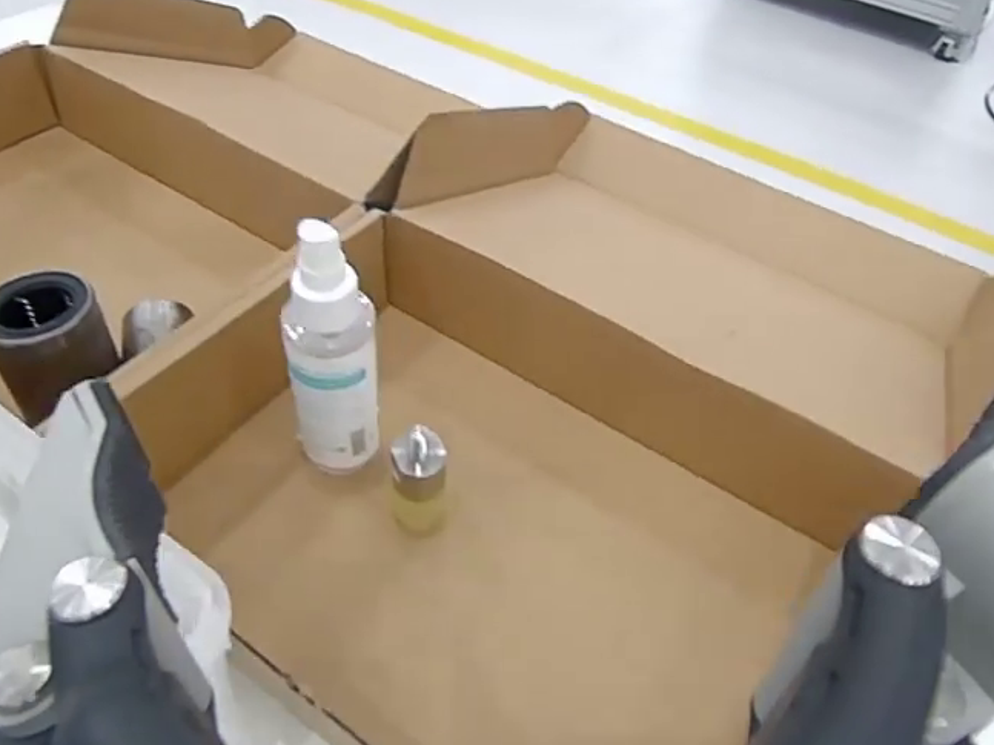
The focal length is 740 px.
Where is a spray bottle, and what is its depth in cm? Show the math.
Position in the image: (332, 366)
Edges: (283, 348), (376, 343)
Apparent size = √((376 − 283)² + (348 − 343)²) = 93 px
True size ≈ 3.9 cm
Distance = focal length × true size ÷ apparent size = 740 × 3.9 ÷ 93 = 31.0 cm
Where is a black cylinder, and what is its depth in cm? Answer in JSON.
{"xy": [31, 337], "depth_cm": 32.1}
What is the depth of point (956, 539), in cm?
8.6
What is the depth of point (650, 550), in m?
0.35
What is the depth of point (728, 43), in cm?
228.7
